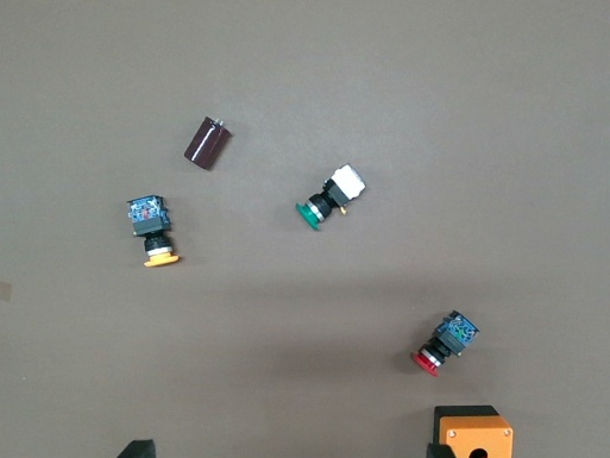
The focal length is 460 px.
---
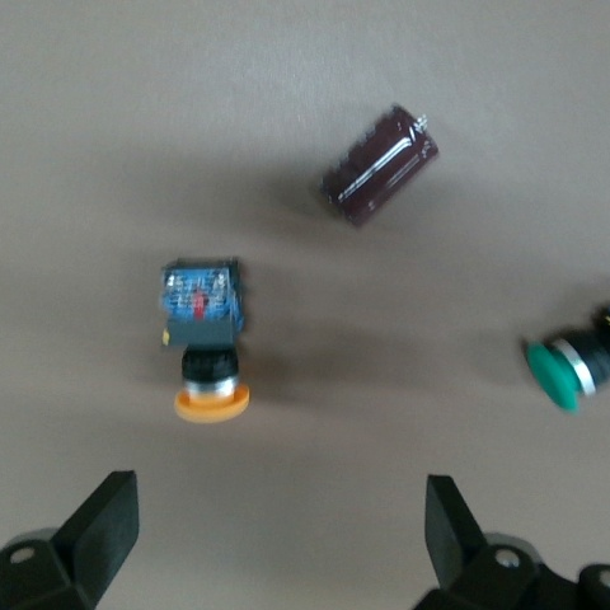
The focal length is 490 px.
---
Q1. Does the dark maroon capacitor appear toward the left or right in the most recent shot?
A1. right

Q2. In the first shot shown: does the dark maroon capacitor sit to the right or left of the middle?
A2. left

